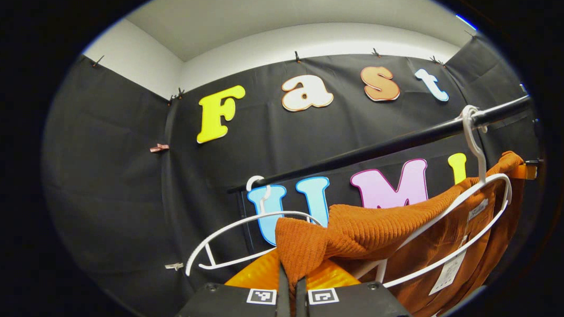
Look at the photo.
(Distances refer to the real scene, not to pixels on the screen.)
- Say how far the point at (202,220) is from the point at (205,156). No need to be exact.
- About 13 inches
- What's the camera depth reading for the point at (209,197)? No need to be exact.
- About 27 inches
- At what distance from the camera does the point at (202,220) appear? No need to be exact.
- About 26 inches
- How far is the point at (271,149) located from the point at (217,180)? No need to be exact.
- About 12 inches
